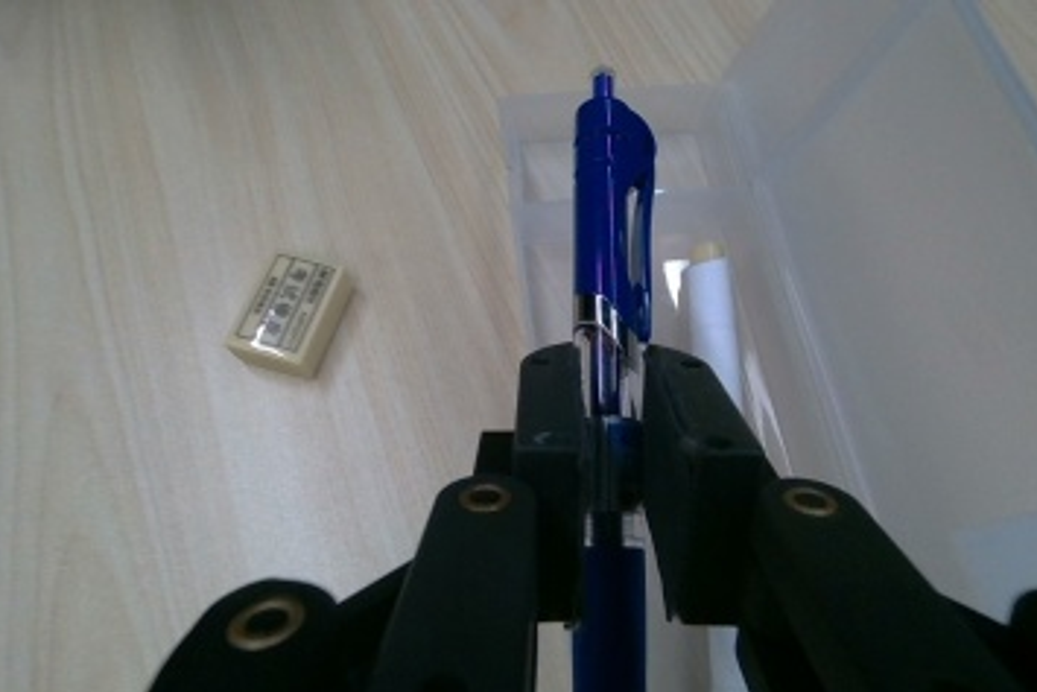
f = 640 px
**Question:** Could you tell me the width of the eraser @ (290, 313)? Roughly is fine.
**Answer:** around 0.02 meters

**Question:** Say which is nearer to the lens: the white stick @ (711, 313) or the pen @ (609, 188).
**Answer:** the pen

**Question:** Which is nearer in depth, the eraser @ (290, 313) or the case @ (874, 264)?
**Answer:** the case

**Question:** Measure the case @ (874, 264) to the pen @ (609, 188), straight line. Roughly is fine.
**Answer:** around 0.08 meters

